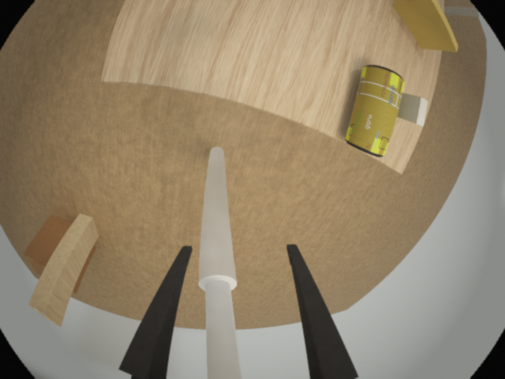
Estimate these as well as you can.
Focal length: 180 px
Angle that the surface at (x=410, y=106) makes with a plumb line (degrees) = 0
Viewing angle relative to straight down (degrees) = 33
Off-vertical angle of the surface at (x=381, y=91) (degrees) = 46
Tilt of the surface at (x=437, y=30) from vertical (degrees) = 0
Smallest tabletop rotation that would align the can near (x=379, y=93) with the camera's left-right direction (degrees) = 80
